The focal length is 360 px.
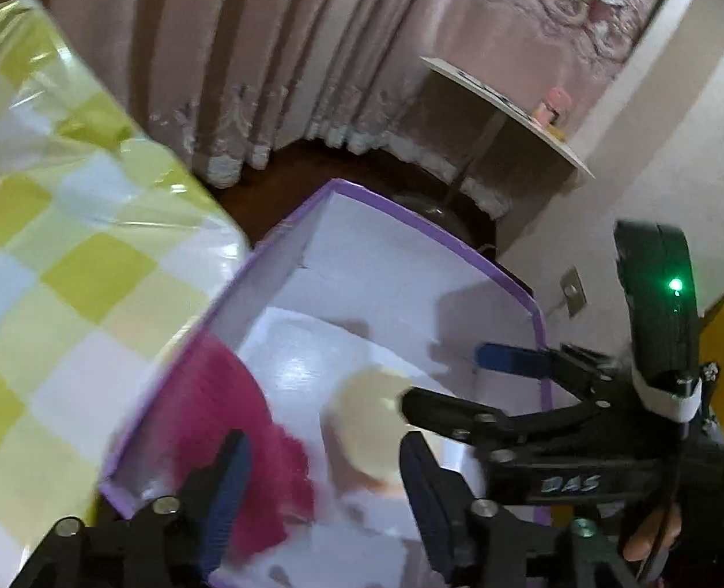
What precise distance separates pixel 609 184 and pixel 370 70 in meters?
1.029

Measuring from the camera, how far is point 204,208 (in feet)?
0.745

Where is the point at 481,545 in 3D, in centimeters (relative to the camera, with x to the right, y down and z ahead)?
(2.8, 5.3, 6.1)

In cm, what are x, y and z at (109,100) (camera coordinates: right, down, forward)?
(-19.5, -16.8, 20.4)

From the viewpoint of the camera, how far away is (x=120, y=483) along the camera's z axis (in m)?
0.108

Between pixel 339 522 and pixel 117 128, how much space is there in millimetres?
360

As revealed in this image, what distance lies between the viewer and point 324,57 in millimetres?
1138

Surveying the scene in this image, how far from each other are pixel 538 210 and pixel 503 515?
61.55 inches

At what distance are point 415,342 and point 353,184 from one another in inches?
7.32

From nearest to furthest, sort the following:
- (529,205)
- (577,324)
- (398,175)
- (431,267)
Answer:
(431,267)
(577,324)
(529,205)
(398,175)

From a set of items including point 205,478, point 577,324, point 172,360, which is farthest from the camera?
point 577,324

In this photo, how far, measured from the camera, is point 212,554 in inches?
2.37

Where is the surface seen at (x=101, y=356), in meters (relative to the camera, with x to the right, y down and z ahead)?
(-0.126, 0.027, 0.138)

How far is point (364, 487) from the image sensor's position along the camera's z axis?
10.27 inches

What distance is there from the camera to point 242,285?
0.635 ft

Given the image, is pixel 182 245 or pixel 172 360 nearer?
pixel 172 360

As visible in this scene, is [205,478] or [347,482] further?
[347,482]

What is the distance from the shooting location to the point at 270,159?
4.535ft

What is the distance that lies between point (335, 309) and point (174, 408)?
237mm

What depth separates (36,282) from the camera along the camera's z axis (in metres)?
0.139

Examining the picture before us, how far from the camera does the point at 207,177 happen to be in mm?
1047

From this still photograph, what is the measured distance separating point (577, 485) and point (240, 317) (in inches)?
8.66

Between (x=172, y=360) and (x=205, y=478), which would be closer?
(x=205, y=478)
